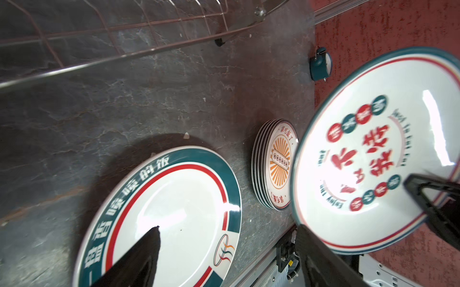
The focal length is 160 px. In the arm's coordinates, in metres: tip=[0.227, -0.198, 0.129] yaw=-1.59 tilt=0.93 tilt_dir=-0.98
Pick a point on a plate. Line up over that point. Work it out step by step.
Plate: at (179, 192)
Going straight down, the gripper lands at: (146, 195)
Gap right in the image ≈ 0.040 m
Gap up in the image ≈ -0.005 m
Image right, in the arm's axes = (cos(yaw), sin(yaw)) = (cos(-1.59), sin(-1.59)) = (-0.019, -1.000)
Image up, in the arm's axes = (-sin(yaw), cos(yaw)) = (1.000, -0.019)
Move = gap right · image right + gap up · image up = 0.040 · (-0.019, -1.000) + (-0.005) · (1.000, -0.019) = (-0.006, -0.040) m
Goal = tip + move = (0.227, -0.198) + (-0.006, -0.040) = (0.221, -0.238) m
Length of the move = √((-0.006)² + (-0.040)²) = 0.040 m
Lined up before moving (within 0.02 m)? 0.040 ≥ 0.02, so no
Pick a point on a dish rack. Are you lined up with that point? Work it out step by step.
Dish rack: at (60, 37)
Going straight down, the gripper lands at: (146, 195)
Gap right in the image ≈ -0.064 m
Gap up in the image ≈ 0.131 m
Image right, in the arm's axes = (cos(yaw), sin(yaw)) = (cos(-1.59), sin(-1.59)) = (-0.019, -1.000)
Image up, in the arm's axes = (-sin(yaw), cos(yaw)) = (1.000, -0.019)
Move = gap right · image right + gap up · image up = -0.064 · (-0.019, -1.000) + 0.131 · (1.000, -0.019) = (0.132, 0.062) m
Goal = tip + move = (0.227, -0.198) + (0.132, 0.062) = (0.359, -0.136) m
Length of the move = √(0.132² + 0.062²) = 0.146 m
Lined up (within 0.02 m)? 0.146 ≥ 0.02, so no
